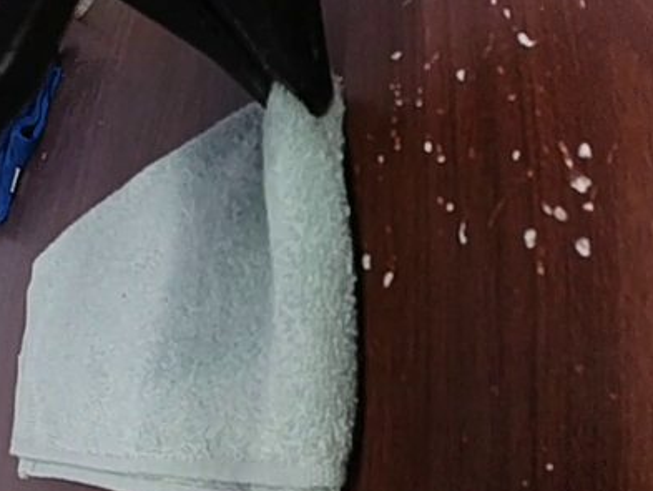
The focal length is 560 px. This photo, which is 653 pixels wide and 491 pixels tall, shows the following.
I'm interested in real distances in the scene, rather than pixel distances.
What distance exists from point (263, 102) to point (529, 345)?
0.324 ft

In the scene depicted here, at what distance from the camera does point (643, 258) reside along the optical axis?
10.1 centimetres

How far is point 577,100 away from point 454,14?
0.056m

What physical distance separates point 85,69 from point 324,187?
0.394 metres

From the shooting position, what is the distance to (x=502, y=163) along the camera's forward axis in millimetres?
132

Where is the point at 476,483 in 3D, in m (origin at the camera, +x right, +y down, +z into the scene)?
(0.032, 0.052, 0.111)

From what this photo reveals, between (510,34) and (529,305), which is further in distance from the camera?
(510,34)

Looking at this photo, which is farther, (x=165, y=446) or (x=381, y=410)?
(x=165, y=446)

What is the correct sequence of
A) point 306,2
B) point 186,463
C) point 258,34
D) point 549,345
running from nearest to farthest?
point 549,345 < point 258,34 < point 306,2 < point 186,463

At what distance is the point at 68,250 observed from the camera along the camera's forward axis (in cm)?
29.9

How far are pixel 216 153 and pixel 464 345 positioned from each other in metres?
0.130

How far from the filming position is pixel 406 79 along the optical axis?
0.165 meters

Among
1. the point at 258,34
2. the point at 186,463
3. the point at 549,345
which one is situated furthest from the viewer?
the point at 186,463

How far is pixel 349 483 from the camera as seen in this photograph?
0.135 m

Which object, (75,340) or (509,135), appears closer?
(509,135)

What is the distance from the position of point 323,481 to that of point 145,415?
0.318ft

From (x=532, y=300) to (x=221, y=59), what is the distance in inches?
3.98

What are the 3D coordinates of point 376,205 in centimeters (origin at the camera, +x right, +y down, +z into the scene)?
(1.4, -1.1, 15.8)

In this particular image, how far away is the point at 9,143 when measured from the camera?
1.654 ft

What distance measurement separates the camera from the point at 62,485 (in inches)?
9.89

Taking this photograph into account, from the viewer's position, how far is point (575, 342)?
10.6 centimetres

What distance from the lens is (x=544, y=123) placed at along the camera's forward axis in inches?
5.01

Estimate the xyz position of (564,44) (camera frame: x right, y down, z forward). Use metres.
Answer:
(0.061, -0.052, 0.129)
